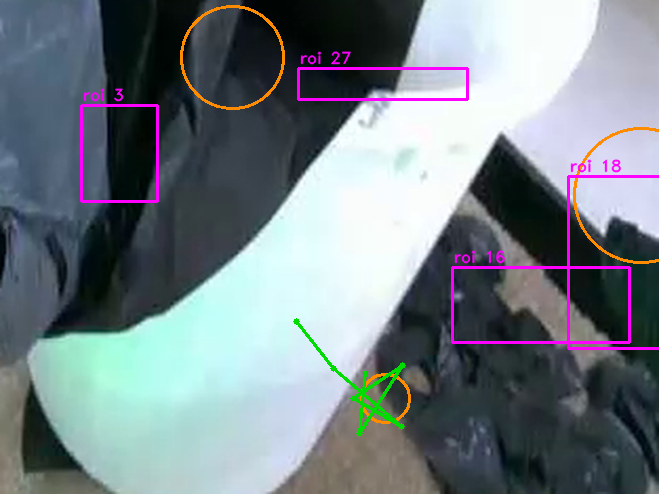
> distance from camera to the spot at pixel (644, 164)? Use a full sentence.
Measured from the camera, the spot at pixel (644, 164) is 52.9 centimeters away.
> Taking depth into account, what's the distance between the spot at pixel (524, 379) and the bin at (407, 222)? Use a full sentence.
In the real scene, the spot at pixel (524, 379) and the bin at (407, 222) are separated by 31.1 centimeters, point to point.
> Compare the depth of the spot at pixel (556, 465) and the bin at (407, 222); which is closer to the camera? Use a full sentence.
Out of the spot at pixel (556, 465) and the bin at (407, 222), closest to the camera is the bin at (407, 222).
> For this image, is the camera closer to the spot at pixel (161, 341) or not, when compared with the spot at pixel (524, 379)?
Yes.
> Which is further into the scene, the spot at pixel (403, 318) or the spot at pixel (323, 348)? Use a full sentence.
When the spot at pixel (403, 318) and the spot at pixel (323, 348) are compared by camera distance, the farther is the spot at pixel (403, 318).
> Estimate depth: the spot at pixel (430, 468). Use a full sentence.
The distance from the camera to the spot at pixel (430, 468) is 46.6 centimeters.
